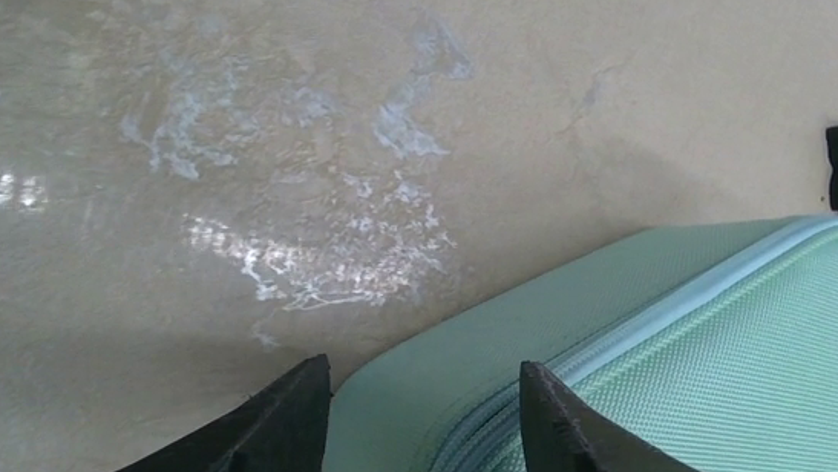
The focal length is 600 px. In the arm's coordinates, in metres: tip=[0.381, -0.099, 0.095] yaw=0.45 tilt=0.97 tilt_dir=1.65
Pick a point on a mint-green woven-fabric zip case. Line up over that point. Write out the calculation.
Mint-green woven-fabric zip case: pixel (733, 344)
Spot straight below the gripper: (325, 345)
Gap right in the image ≈ 0.101 m
Gap up in the image ≈ 0.005 m
Image right, in the arm's axes = (cos(yaw), sin(yaw)) = (cos(0.45), sin(0.45)) = (0.900, 0.435)
Image up, in the arm's axes = (-sin(yaw), cos(yaw)) = (-0.435, 0.900)
Move = gap right × image right + gap up × image up = 0.101 × (0.900, 0.435) + 0.005 × (-0.435, 0.900) = (0.089, 0.048) m
Target = tip + move = (0.381, -0.099) + (0.089, 0.048) = (0.470, -0.051) m
Distance to move = √(0.089² + 0.048²) = 0.101 m
Lined up already (within 0.02 m)? 0.101 ≥ 0.02, so no
